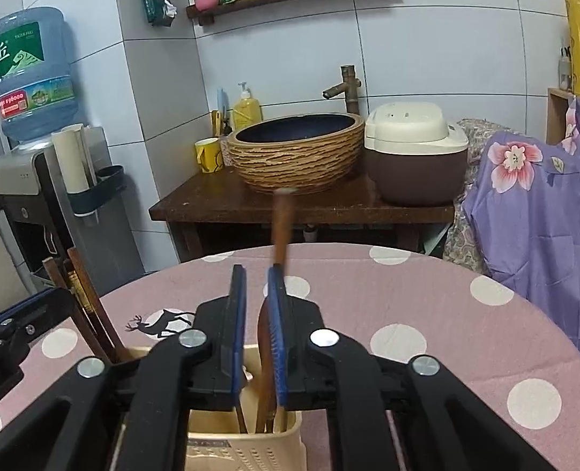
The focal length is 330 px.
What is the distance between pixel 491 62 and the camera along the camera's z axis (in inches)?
32.61

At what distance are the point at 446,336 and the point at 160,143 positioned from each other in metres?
0.88

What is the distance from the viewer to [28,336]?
11.9cm

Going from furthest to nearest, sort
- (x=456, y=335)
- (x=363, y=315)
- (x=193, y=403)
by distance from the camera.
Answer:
(x=363, y=315) → (x=456, y=335) → (x=193, y=403)

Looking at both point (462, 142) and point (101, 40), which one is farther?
point (101, 40)

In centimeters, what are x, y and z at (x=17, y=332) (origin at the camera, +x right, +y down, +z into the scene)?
(-12.0, 5.0, 10.7)

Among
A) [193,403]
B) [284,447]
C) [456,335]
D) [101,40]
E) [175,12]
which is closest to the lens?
[193,403]

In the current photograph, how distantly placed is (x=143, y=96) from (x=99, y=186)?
0.952 feet

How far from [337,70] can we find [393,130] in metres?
0.51

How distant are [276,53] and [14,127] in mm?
877

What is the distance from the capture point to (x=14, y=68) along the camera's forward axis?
1.812 feet

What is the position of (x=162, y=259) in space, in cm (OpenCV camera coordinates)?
(-42.5, 8.9, 105.0)

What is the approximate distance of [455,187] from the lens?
0.64 metres

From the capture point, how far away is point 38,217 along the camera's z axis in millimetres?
723

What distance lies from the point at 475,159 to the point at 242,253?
22.78 inches

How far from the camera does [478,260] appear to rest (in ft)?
2.12

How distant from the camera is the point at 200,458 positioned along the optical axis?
17.3cm

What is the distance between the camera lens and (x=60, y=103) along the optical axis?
27.62 inches

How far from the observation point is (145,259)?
42.41 inches

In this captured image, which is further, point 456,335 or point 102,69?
point 102,69

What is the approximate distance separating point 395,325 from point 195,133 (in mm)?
950

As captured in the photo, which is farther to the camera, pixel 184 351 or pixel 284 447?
pixel 284 447

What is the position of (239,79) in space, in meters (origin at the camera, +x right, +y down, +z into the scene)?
(-0.172, -0.552, 1.068)
